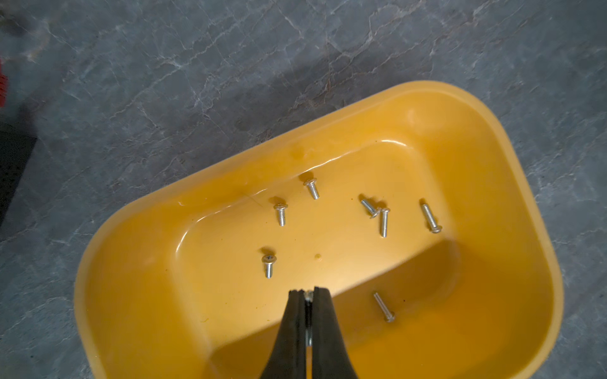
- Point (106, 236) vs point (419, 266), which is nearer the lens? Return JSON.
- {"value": "point (106, 236)"}
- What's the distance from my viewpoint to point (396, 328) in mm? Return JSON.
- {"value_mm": 169}
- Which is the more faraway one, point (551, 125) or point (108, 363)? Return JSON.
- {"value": "point (551, 125)"}
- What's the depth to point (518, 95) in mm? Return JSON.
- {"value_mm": 182}
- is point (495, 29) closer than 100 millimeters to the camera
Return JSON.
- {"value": false}
